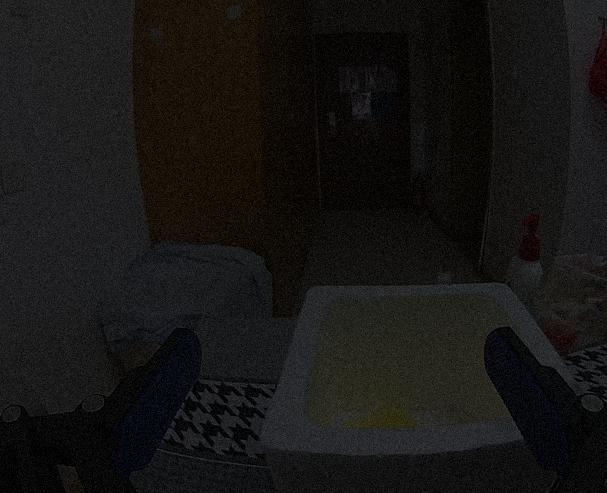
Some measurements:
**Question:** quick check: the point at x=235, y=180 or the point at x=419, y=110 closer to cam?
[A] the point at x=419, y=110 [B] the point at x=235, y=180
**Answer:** B

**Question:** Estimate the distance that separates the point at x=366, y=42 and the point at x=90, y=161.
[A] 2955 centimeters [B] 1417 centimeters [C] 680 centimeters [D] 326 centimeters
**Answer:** D

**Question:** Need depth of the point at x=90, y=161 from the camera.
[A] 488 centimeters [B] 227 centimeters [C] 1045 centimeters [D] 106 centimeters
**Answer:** D

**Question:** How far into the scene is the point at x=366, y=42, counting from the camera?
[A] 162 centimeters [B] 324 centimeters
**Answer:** B

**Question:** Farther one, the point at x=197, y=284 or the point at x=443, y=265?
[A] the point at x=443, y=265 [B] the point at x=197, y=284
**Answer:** A

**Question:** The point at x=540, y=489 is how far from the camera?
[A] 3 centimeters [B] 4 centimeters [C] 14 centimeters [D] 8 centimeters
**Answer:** C

